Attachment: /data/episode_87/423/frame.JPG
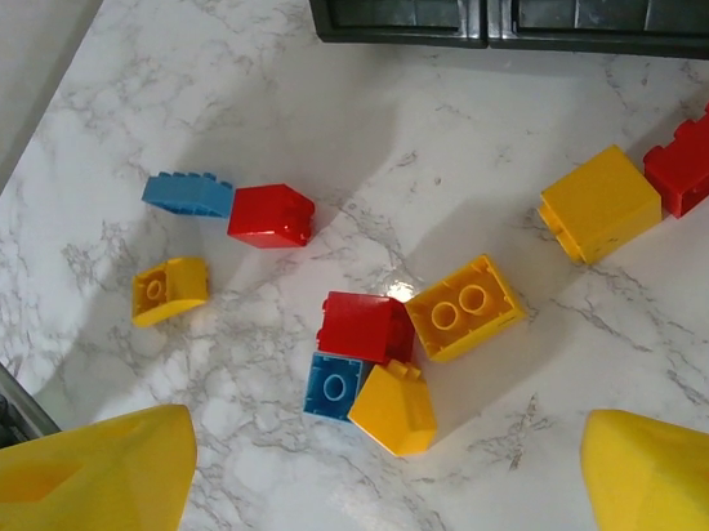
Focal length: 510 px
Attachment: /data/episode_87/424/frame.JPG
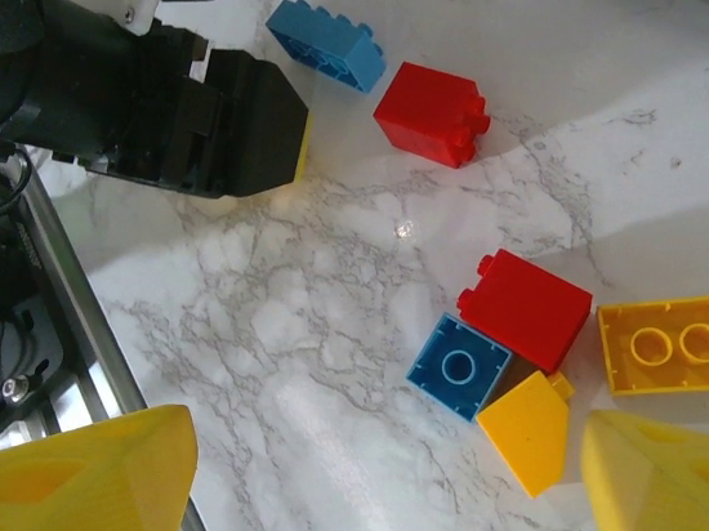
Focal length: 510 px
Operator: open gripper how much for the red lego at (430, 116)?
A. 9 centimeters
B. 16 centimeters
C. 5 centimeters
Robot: C
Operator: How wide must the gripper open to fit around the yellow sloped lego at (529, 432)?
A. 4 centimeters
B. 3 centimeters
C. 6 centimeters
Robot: B
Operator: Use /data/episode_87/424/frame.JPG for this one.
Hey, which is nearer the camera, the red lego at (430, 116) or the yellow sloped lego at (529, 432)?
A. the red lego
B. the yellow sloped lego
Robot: B
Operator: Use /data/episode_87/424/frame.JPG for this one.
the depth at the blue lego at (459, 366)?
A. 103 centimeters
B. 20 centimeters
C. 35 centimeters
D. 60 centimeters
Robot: B
